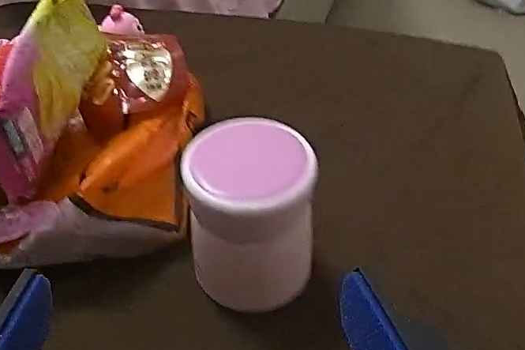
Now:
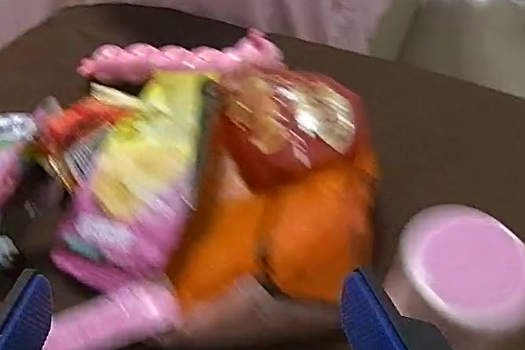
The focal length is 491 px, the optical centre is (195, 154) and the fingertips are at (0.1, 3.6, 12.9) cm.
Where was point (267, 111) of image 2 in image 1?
[104, 72]
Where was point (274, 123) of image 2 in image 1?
[105, 80]
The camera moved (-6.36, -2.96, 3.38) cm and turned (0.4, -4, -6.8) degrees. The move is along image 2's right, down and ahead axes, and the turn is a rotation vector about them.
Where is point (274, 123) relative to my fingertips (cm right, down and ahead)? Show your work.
In image 1: (105, 80)
Lens distortion: small
With the camera's turn undone = (105, 80) rotated by (-0.4, 4, 6.8) degrees = (149, 76)
Disparity in x = 149 - 274 = -125 px
Pixels from centre = 149 - 195 = -46 px
Depth = (focal length · move right - pixels from centre · move ahead) / disparity = (491 · (-6.36) - (-46) · 3.38) / (-125) = (-3122.76 - (-155.48)) / (-125) = -2967.28 / (-125) = 23.7 cm
Right of the camera = (x - centre x) · depth / focal length = (274 - 195) · 23.7 / 491 = 3.8 cm
Down from the camera = (y - centre y) · depth / focal length = (123 - 154) · 23.7 / 491 = -1.5 cm
Offset = (right, down, depth) - fingertips = (3.8, -1.5, 23.7) - (0.1, 3.6, 12.9) = (3.7, -5.1, 10.8) cm
Between the fingers? no
